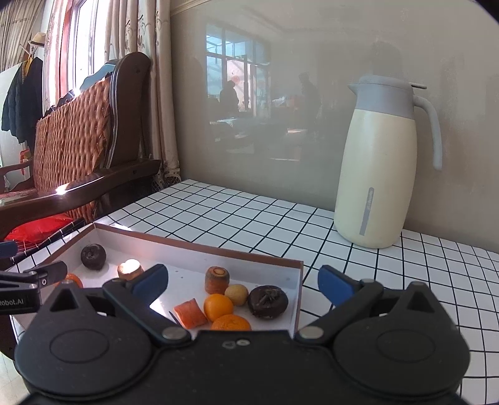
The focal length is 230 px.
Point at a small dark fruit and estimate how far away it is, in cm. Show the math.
Location: (267, 301)
Endpoints: (247, 302), (288, 302)
Apparent span = 288 - 247 = 41 px
Actual span: about 4.2 cm
Distance = focal length * actual span / apparent span = 230 * 4.2 / 41 = 23.6 cm
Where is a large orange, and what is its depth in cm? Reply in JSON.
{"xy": [217, 305], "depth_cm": 21.5}
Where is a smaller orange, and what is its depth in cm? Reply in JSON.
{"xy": [227, 322], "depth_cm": 19.3}
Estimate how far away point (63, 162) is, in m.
0.747
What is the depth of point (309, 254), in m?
0.336
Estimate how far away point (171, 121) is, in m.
0.617
